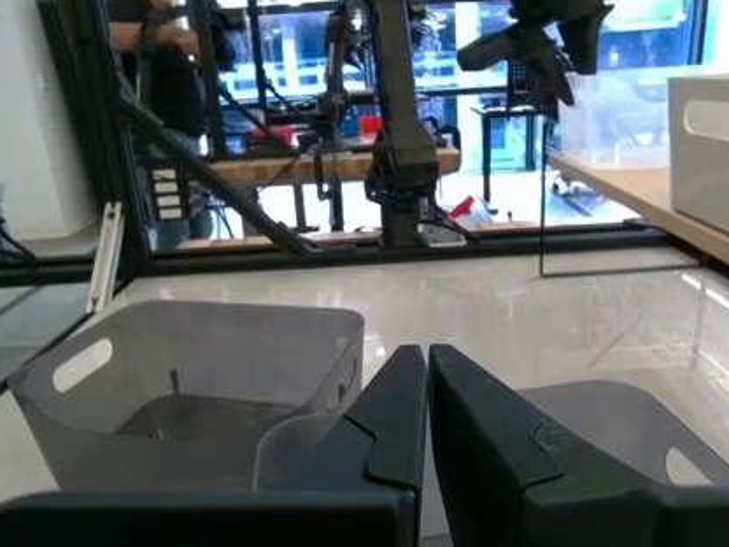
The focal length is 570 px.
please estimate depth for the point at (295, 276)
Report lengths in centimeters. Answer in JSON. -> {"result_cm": 73.0}
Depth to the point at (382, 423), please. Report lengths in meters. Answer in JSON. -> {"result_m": 0.075}
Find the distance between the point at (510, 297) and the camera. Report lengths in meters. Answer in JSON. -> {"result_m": 0.631}
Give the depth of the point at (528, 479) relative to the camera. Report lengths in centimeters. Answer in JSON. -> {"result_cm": 6.2}
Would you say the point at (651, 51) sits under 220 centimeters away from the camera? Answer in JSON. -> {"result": false}
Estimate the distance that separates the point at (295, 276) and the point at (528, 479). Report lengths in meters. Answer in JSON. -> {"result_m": 0.676}
